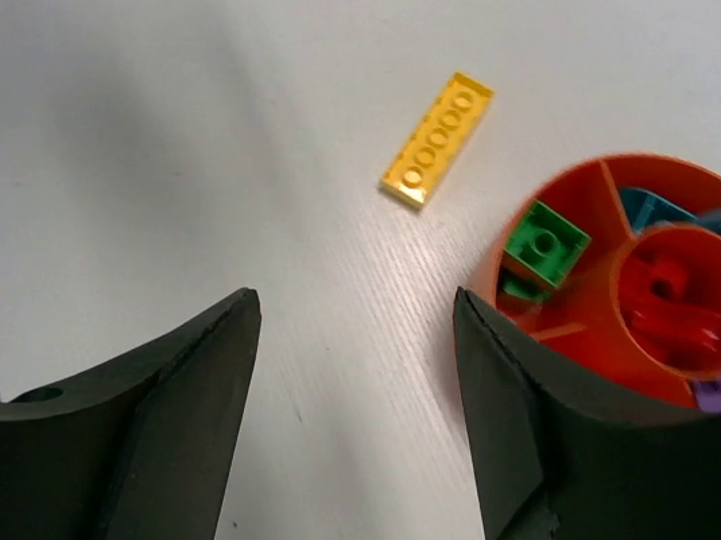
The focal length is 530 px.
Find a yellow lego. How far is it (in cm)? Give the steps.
Location: (441, 133)
Edges: (417, 126), (457, 152)
Span in pixels = sqrt((457 - 417)**2 + (152 - 126)**2) = 48 px
Actual span ~ 3.1 cm
Depth = focal length * actual span / span in pixels = 530 * 3.1 / 48 = 34.2 cm
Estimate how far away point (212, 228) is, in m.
0.332
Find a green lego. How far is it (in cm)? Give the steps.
Location: (543, 249)
Edges: (521, 279), (564, 219)
Span in pixels = sqrt((564 - 521)**2 + (279 - 219)**2) = 74 px
Actual span ~ 3.5 cm
Depth = focal length * actual span / span in pixels = 530 * 3.5 / 74 = 25.1 cm
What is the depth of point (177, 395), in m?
0.090
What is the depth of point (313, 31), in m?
0.373
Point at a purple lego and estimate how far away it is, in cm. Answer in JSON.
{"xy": [720, 396], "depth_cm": 21.0}
